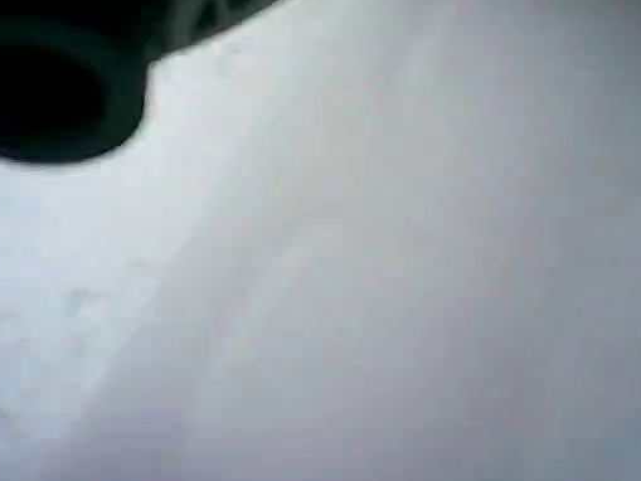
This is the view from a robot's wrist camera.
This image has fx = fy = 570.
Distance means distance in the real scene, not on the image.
need distance the spot at [409, 304] to the spot at [411, 282]
No need to be exact. Reply in plain English.
Answer: The distance from the spot at [409, 304] to the spot at [411, 282] is 1 centimeter.
So how far away from us is the spot at [453, 43] in this picture? No need to be exact. Reply in plain English.
Answer: Measured from the camera, the spot at [453, 43] is 20 centimeters away.
camera to the spot at [535, 220] distance pls
No need to be exact. Reply in plain English.
Answer: From the viewpoint of this photo, the spot at [535, 220] is 22 centimeters away.
How far does the camera sit from the spot at [409, 304]? No need to be exact. Reply in plain English.
Answer: Relative to the camera, the spot at [409, 304] sits at a depth of 23 centimeters.
Need depth of the spot at [432, 4] from the camera. No need to be exact. Reply in plain English.
Answer: The depth of the spot at [432, 4] is 19 centimeters.
If you stretched a string from the spot at [566, 205] straight to the spot at [631, 42], how long would it be? No need to be exact. Reply in plain English.
Answer: distance from the spot at [566, 205] to the spot at [631, 42] is roughly 6 centimeters
